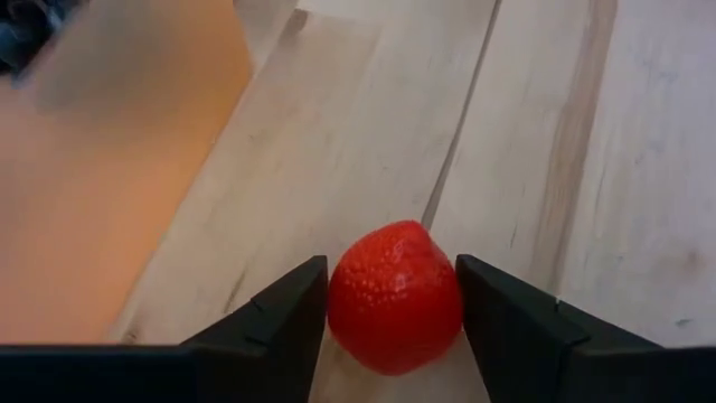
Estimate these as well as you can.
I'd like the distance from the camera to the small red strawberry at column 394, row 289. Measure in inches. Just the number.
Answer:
3.6
